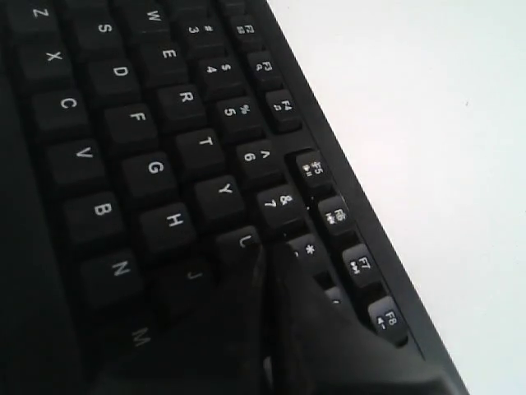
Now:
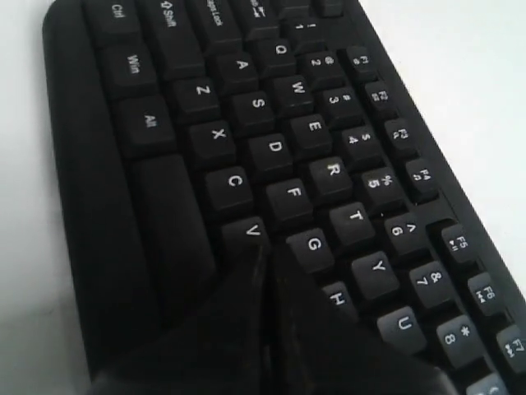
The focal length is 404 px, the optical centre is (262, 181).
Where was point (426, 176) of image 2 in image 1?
[287, 107]
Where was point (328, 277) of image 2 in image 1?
[170, 201]
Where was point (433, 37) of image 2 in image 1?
out of view
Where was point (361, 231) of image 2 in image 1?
[209, 157]
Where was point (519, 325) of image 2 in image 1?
[371, 245]
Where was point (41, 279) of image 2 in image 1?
out of view
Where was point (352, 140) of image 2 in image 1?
[210, 70]
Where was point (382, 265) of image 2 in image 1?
[229, 188]
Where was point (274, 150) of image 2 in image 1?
[119, 76]
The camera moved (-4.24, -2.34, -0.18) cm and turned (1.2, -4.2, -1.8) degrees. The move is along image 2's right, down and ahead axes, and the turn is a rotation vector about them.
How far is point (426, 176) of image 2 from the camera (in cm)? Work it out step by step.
Same point in image 1: (287, 107)
Lens distortion: small
With the camera's turn undone = (287, 107) rotated by (-1.2, 4.2, 1.8) degrees = (319, 116)
Shift in x = 319 − 426 = -107 px
Pixels from centre = 319 − 262 = 57 px
Depth = (focal length × move right − pixels from centre × move ahead) ÷ shift = (404 × (-4.24) − 57 × (-0.18)) ÷ (-107) = (-1712.96 − (-10.26)) ÷ (-107) = -1702.7 ÷ (-107) = 15.9 cm
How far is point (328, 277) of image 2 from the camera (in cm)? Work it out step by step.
Same point in image 1: (170, 201)
Lens distortion: small
With the camera's turn undone = (170, 201) rotated by (-1.2, 4.2, 1.8) degrees = (200, 207)
Shift in x = 200 − 328 = -128 px
Pixels from centre = 200 − 262 = -62 px
Depth = (focal length × move right − pixels from centre × move ahead) ÷ shift = (404 × (-4.24) − (-62) × (-0.18)) ÷ (-128) = (-1712.96 − 11.16) ÷ (-128) = -1724.12 ÷ (-128) = 13.5 cm
